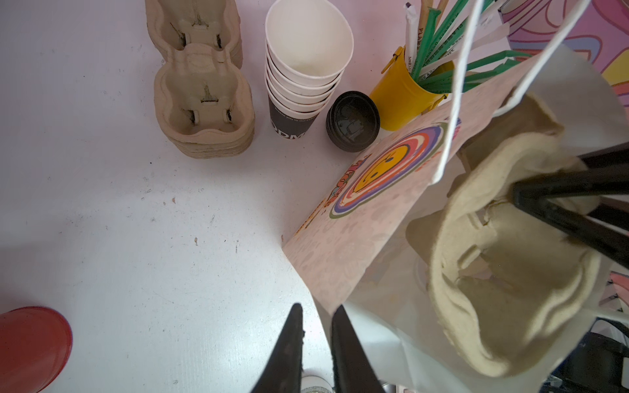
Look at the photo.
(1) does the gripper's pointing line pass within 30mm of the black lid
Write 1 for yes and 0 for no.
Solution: 0
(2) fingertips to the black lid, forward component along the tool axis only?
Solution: 337mm
